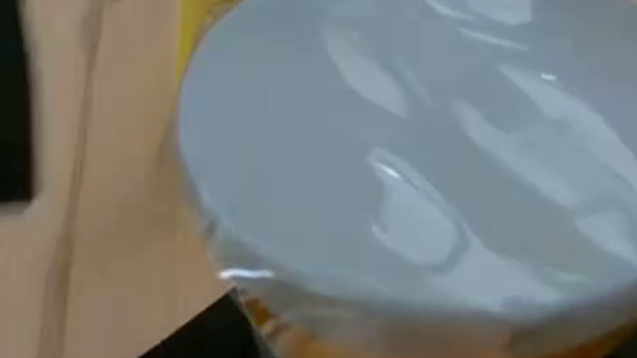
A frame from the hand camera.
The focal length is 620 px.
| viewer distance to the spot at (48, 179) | 30.6 cm |
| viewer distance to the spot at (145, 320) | 26.9 cm |
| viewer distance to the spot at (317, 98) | 6.3 cm |
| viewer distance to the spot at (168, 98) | 35.9 cm |
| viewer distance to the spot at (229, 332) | 7.8 cm |
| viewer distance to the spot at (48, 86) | 34.7 cm |
